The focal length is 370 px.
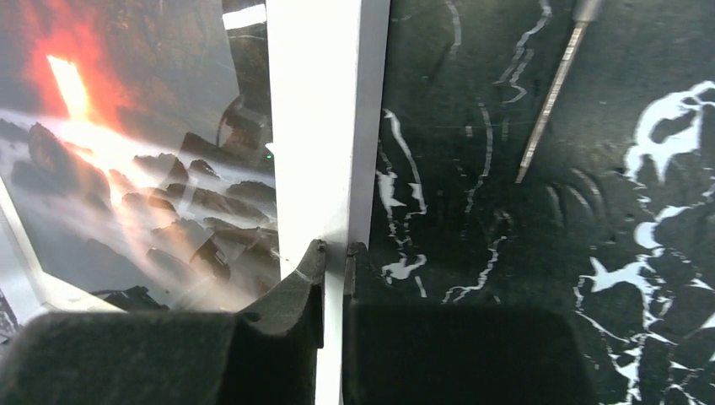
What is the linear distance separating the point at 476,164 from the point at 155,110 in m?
0.155

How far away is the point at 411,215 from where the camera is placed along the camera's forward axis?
6.05 inches

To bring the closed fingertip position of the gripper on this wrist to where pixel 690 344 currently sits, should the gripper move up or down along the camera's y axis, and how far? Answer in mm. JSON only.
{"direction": "down", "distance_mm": 32}

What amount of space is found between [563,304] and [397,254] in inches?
2.72

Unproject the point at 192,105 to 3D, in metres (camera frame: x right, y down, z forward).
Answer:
(-0.077, -0.047, 0.170)

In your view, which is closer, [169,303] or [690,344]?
[690,344]

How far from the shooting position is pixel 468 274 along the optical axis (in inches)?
6.07

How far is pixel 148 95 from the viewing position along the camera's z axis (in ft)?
0.584

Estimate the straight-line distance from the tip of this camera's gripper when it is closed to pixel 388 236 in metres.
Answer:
0.026

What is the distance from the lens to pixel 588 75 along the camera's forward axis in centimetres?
10.8

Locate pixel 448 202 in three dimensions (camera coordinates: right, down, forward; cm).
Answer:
(3.6, -0.1, 14.4)

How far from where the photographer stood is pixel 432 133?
13.5 cm

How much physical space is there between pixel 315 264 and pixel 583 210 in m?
0.093

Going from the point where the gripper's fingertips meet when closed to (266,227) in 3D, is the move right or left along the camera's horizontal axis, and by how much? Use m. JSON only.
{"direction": "left", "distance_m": 0.038}

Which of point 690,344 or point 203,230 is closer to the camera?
point 690,344

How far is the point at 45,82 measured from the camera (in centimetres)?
20.5

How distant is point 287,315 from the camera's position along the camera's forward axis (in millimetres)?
73

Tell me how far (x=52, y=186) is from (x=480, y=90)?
0.283m

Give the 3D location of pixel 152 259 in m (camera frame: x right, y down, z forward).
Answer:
(-0.135, 0.035, 0.237)

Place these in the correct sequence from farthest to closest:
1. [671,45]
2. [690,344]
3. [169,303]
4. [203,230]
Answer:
[169,303], [203,230], [690,344], [671,45]

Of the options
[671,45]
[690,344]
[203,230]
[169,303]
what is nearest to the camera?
[671,45]

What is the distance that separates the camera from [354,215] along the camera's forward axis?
14.7 cm

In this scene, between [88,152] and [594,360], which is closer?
[594,360]

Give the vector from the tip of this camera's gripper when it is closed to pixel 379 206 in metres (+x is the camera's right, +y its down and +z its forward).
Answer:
(0.017, -0.018, 0.009)

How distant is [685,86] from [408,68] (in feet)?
0.262

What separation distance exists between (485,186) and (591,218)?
37mm

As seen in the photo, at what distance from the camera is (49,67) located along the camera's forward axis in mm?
198
